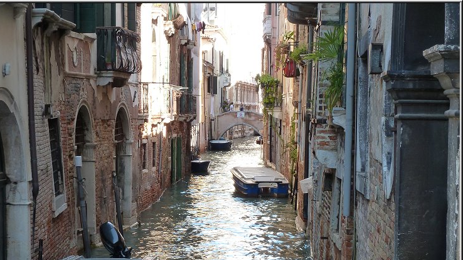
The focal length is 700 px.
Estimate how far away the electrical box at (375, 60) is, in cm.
494.1
